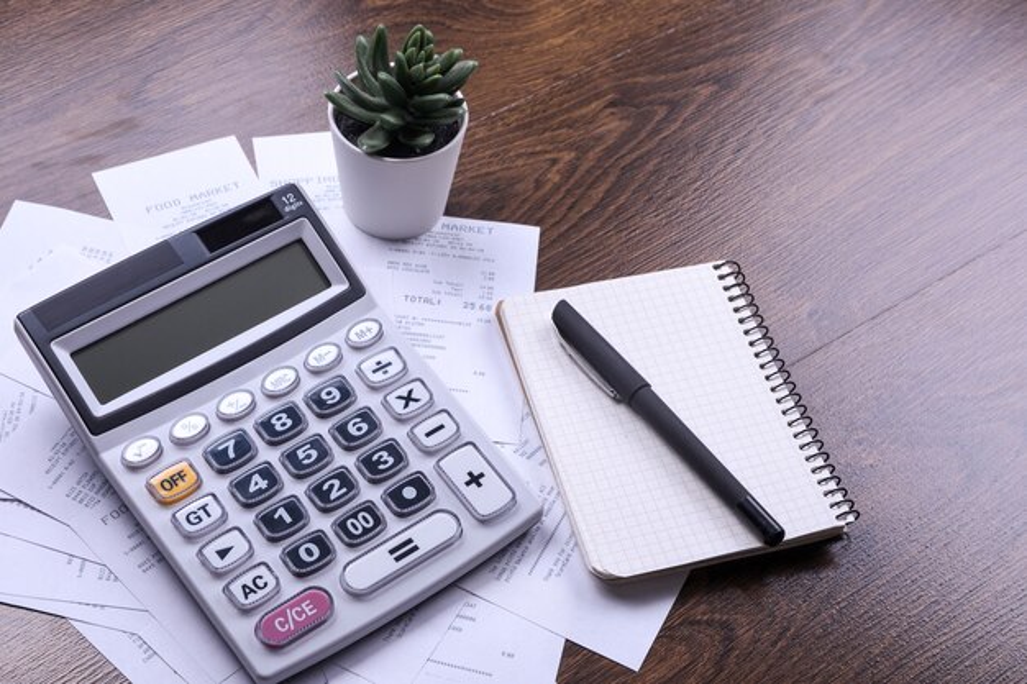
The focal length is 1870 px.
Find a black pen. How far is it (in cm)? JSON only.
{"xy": [655, 415], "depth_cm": 82.1}
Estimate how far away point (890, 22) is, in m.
0.974
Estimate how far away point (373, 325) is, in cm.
82.0
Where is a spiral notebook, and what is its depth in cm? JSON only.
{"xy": [711, 401], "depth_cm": 83.7}
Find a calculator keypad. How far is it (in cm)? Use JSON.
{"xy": [325, 486], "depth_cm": 77.7}
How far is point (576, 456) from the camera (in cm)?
81.6
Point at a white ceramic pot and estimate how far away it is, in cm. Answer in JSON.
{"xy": [394, 186], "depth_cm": 83.8}
